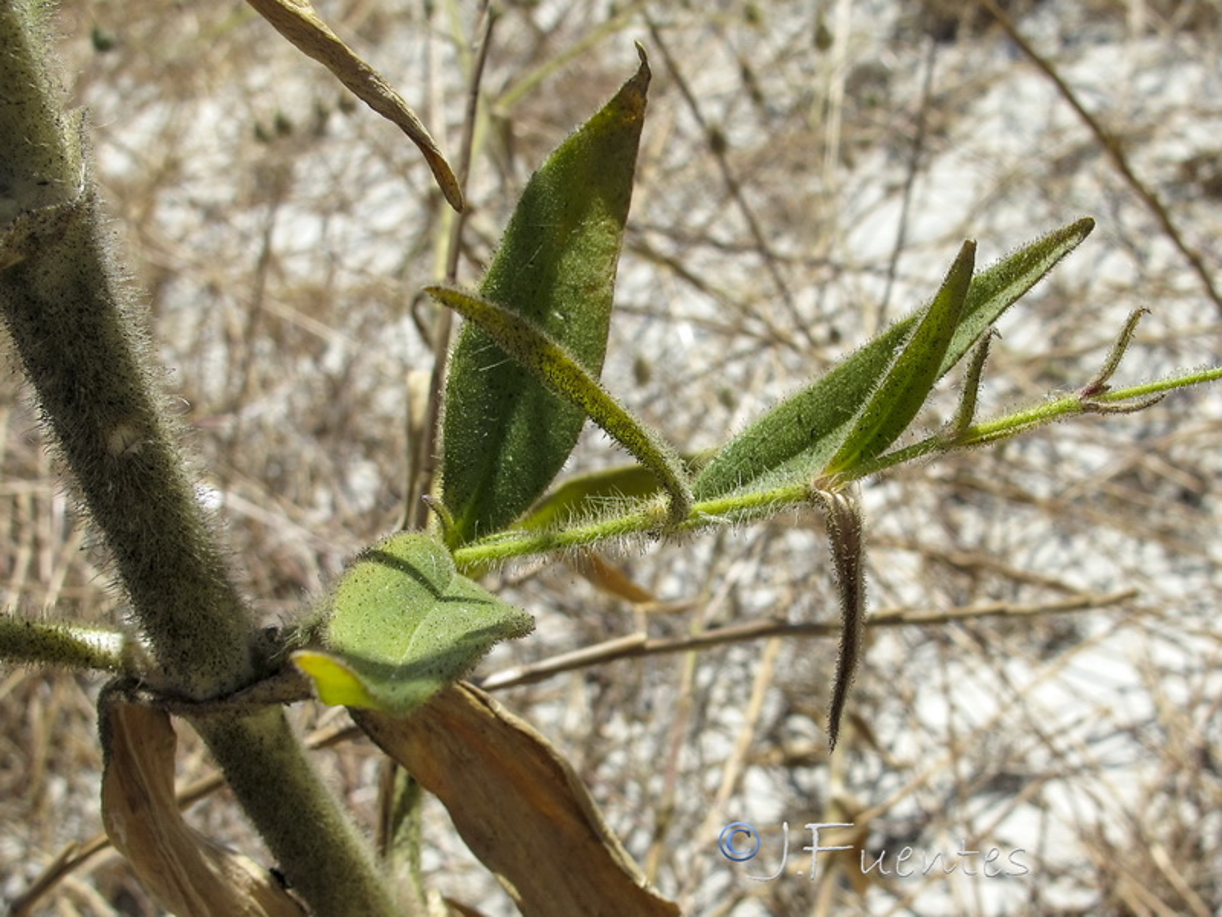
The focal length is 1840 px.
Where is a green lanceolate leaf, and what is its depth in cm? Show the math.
Pixel: (556, 301)
Edge pixels: (465, 540), (643, 58)
Size in pixels = sqrt((643 - 465)**2 + (540 - 58)**2) = 514 px
True size ~ 4.8 cm
Distance = focal length * true size / size in pixels = 1840 * 4.8 / 514 = 17.2 cm
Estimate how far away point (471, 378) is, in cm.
17.3
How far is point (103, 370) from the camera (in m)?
0.15
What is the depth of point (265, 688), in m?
0.16
